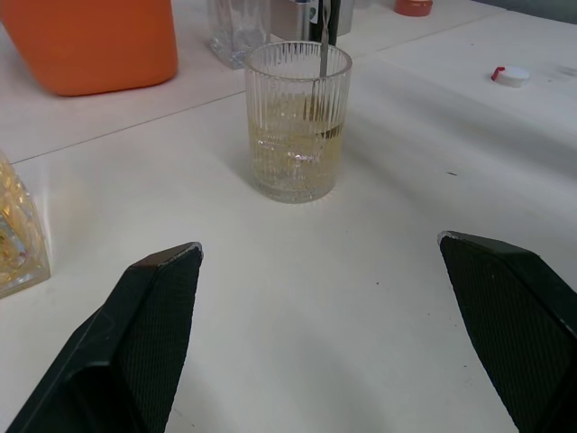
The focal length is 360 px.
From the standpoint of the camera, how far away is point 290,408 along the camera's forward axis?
16.4 cm

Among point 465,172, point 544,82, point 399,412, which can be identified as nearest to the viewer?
point 399,412

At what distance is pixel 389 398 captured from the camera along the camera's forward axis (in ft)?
0.547

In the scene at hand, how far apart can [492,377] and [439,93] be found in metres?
0.389

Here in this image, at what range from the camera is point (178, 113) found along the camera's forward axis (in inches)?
14.53

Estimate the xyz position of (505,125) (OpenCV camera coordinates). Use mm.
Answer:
(217, -89, 351)

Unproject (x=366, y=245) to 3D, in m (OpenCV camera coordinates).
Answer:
(0.053, 0.020, 0.238)

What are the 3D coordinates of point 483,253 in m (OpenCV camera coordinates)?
(0.045, 0.009, 0.081)

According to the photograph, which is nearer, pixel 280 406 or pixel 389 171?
pixel 280 406

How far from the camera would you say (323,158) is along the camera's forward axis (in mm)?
251

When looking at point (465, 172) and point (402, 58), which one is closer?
point (465, 172)

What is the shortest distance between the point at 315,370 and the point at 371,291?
59 millimetres

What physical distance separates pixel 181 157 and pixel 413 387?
0.804 ft

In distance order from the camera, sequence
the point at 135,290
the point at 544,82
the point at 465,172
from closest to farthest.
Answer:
the point at 135,290, the point at 465,172, the point at 544,82

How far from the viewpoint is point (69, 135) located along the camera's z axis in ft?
1.113

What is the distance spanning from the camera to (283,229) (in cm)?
24.8

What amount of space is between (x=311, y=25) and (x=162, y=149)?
0.264 meters

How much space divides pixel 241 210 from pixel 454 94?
0.294 meters

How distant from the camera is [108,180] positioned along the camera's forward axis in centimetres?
28.9

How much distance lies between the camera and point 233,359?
181mm

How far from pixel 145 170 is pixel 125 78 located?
0.498 feet

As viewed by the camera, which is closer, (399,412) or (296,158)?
(399,412)

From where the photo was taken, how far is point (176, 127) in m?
0.349
